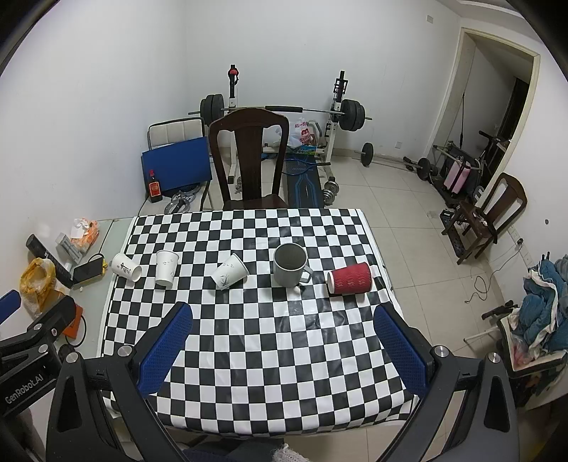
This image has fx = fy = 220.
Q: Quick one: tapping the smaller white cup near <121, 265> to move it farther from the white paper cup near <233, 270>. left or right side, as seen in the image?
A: right
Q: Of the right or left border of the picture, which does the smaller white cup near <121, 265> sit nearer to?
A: left
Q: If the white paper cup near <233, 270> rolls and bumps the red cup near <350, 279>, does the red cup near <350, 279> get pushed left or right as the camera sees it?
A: right
